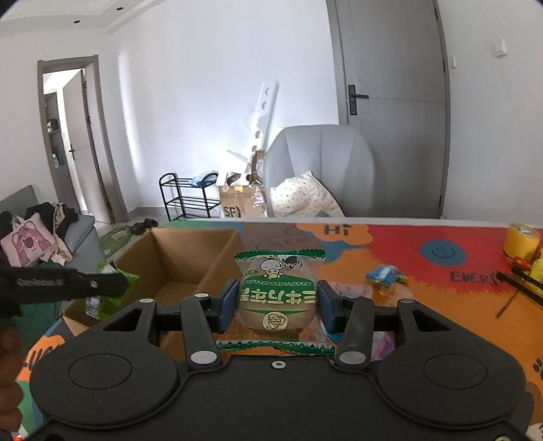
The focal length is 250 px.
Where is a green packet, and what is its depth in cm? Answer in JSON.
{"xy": [278, 296], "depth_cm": 12.2}
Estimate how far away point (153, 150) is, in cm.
232.7
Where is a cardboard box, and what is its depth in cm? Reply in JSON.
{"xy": [176, 264], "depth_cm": 37.0}
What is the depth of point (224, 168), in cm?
189.8
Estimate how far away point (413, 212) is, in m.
1.882
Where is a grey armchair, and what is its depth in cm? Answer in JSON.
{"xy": [338, 156], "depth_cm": 102.5}
